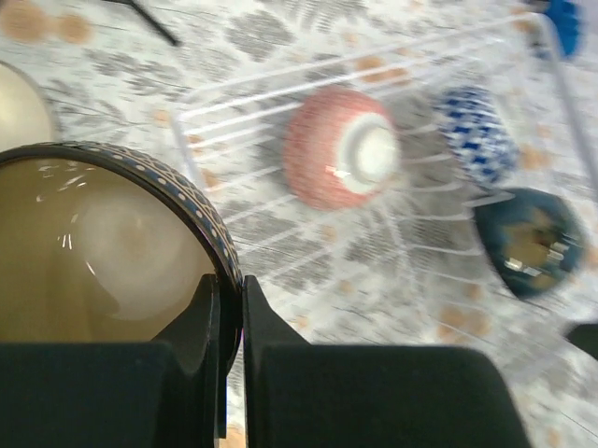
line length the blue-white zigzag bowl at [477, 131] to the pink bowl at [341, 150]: 14.4 cm
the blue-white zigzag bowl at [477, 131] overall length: 10.4 cm
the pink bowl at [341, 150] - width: 9.8 cm
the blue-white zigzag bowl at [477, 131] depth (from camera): 36.8 cm
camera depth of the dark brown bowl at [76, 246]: 17.4 cm
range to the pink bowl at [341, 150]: 32.9 cm
